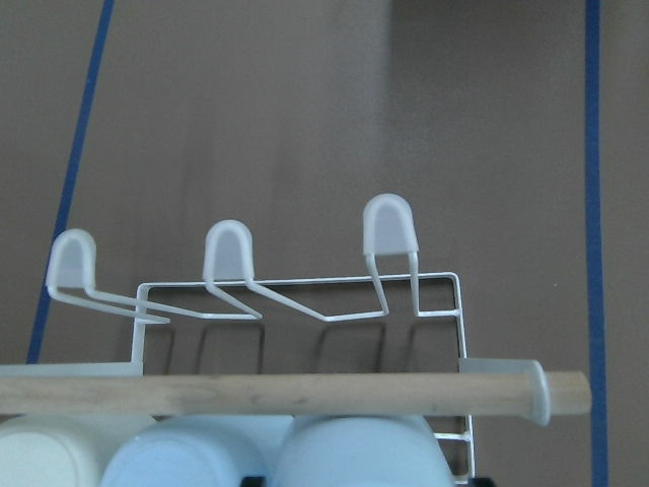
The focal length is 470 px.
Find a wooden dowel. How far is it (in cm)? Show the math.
Pixel: (431, 395)
Opposite edges: (266, 375), (266, 413)
Apparent span = 413 - 375 = 38 px
Actual span: about 1.2 cm
Depth = focal length * actual span / apparent span = 470 * 1.2 / 38 = 14.8 cm
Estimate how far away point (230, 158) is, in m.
0.37
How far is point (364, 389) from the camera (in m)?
0.15
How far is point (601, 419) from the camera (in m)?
0.30
